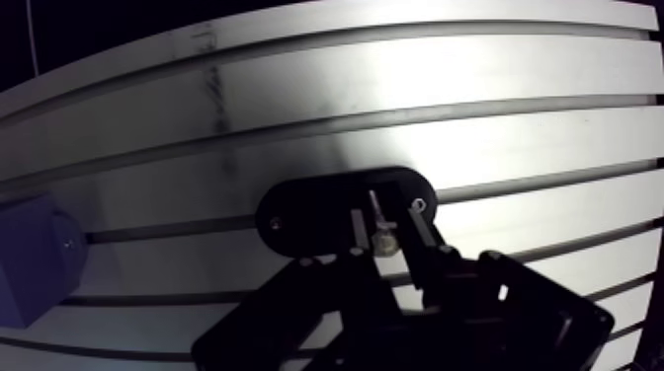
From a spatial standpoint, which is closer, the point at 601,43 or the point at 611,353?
the point at 601,43

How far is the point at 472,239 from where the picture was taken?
22.3 cm

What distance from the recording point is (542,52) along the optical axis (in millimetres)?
197

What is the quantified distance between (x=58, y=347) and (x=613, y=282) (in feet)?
1.562

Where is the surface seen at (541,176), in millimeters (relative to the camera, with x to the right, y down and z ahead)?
(147, -9, 218)

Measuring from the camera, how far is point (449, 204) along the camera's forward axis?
22.0 centimetres

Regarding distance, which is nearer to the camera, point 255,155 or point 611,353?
point 255,155

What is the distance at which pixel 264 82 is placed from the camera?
209 millimetres

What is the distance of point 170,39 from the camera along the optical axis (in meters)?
0.205

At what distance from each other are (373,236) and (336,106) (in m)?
0.080

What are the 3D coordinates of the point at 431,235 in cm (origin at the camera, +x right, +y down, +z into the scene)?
(4.7, 1.9, 15.2)

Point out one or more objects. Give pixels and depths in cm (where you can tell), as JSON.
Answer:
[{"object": "slim silver bolt", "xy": [382, 239], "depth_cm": 17.1}, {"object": "black oval plate", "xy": [305, 207], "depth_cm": 21.1}, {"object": "small screw", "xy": [417, 205]}]

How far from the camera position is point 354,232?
0.158 m

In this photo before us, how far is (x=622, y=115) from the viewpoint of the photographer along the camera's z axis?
20.1 centimetres

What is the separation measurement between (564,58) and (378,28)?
0.125 m

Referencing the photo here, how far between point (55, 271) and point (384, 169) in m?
0.234

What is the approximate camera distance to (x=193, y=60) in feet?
0.697
